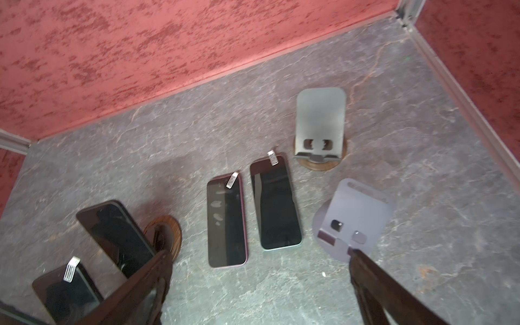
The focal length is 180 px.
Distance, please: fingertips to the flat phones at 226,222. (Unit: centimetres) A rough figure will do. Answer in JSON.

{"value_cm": 25}

